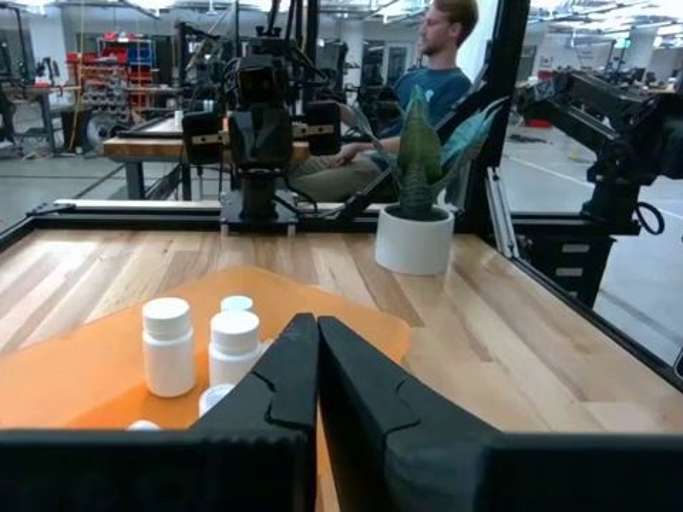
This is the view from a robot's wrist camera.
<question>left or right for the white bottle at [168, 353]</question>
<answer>Left</answer>
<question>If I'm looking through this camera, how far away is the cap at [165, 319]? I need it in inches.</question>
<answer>13.9 in</answer>
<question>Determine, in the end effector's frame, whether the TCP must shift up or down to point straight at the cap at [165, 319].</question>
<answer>Down</answer>
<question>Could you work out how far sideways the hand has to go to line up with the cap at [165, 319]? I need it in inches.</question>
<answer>Left: 3.8 in</answer>
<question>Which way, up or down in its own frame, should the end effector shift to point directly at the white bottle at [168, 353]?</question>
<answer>Down</answer>
